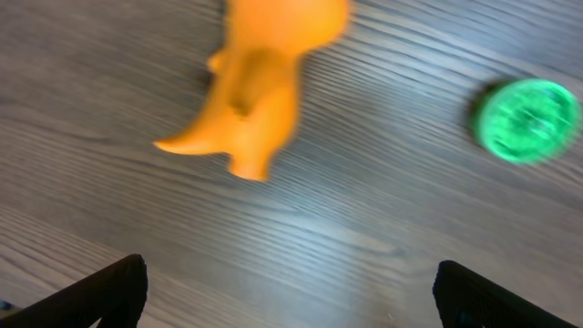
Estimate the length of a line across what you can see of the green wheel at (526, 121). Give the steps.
Physical size ~ 5.3 cm
Edge pixels: (526, 79), (526, 163)
Apparent size = 163 - 79 = 84 px
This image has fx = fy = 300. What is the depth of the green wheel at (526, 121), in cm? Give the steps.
Depth = focal length * physical size / apparent size = 300 * 5.3 / 84 = 18.9 cm
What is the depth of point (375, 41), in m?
0.199
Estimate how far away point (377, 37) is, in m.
0.198
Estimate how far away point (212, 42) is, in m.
0.217
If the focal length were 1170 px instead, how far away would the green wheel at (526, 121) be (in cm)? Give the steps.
Depth = focal length * physical size / apparent size = 1170 * 5.3 / 84 = 73.8 cm
